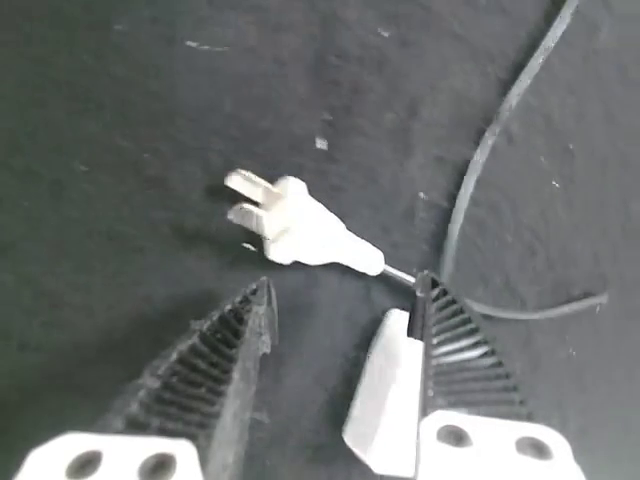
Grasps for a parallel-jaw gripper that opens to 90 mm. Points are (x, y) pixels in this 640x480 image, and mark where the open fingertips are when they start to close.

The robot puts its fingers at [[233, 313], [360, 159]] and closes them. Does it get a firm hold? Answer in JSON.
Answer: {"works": true}

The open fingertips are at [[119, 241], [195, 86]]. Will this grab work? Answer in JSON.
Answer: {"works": false, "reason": "misses"}

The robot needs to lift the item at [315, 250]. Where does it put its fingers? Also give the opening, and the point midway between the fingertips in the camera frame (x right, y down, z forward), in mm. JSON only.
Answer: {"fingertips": [[261, 290], [338, 173]], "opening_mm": 42, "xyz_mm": [-4, 0, 135]}

